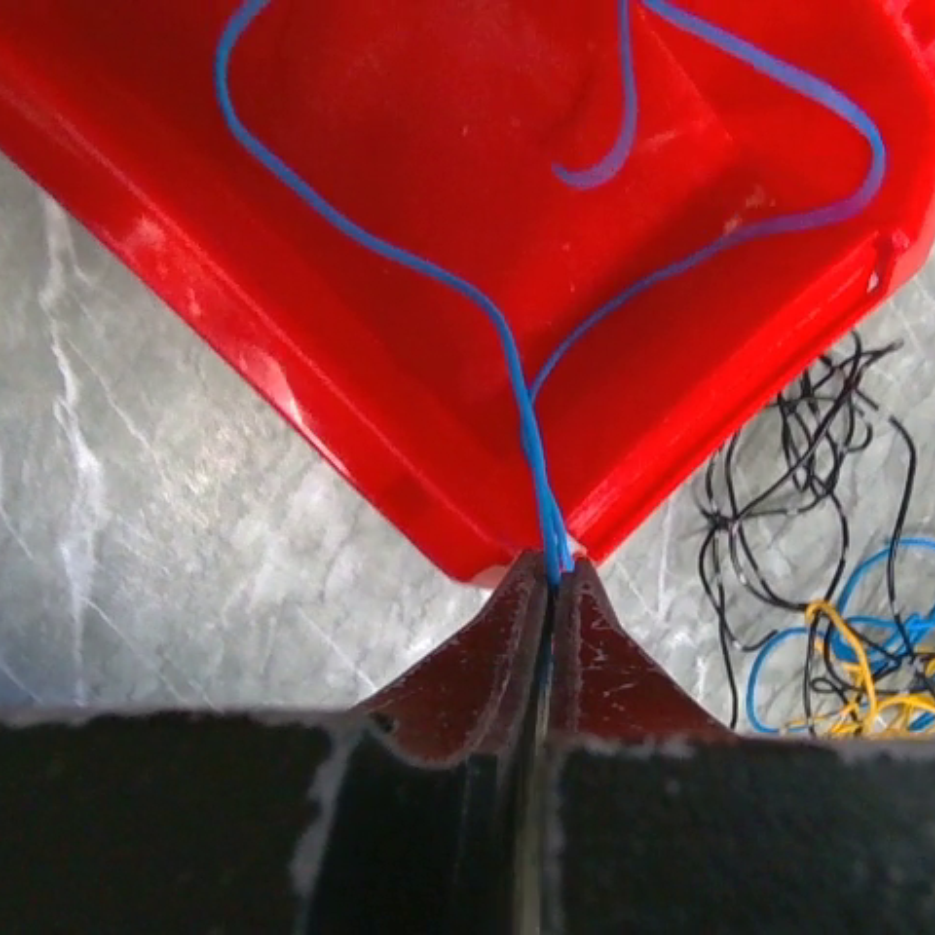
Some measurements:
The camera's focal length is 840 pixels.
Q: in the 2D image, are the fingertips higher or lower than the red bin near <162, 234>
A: lower
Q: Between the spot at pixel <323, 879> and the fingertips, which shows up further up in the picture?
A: the fingertips
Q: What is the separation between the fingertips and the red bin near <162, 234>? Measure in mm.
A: 81
